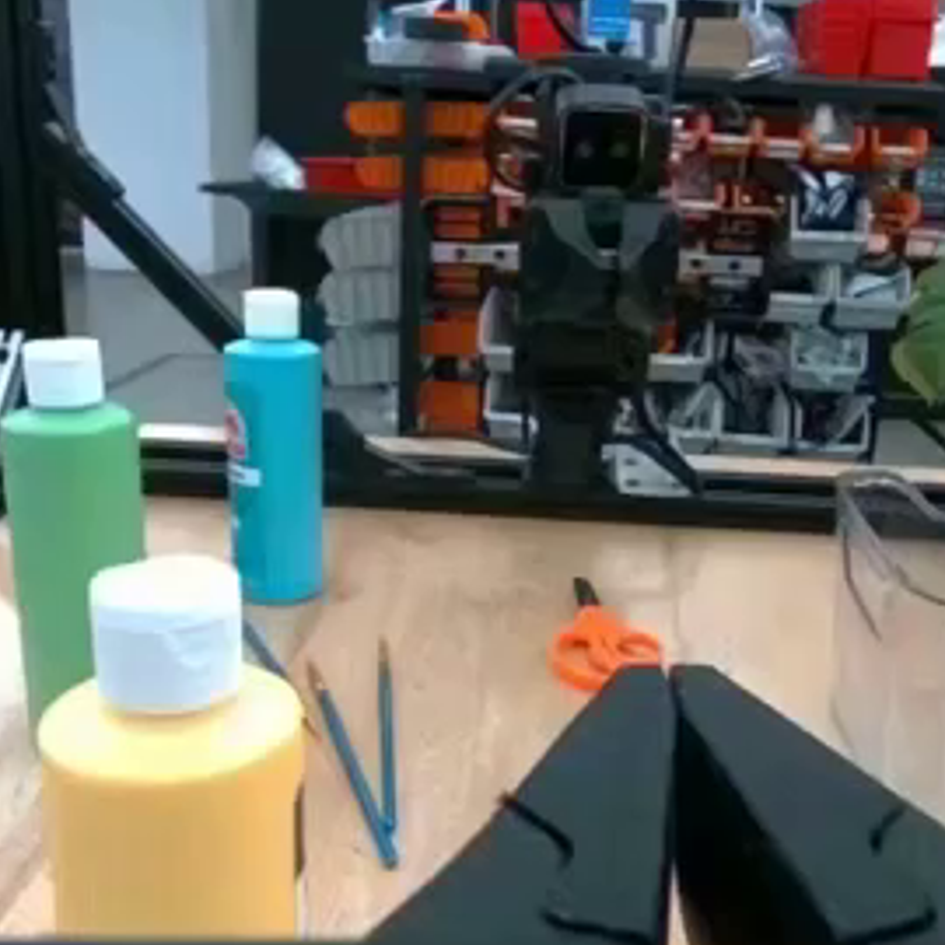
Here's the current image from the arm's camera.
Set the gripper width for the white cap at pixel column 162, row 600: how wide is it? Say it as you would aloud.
Three centimetres.
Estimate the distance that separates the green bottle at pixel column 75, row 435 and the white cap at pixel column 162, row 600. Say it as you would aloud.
Twenty-three centimetres.
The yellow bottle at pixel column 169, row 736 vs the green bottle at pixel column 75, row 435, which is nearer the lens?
The yellow bottle.
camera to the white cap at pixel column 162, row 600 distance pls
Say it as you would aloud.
Twenty-one centimetres.
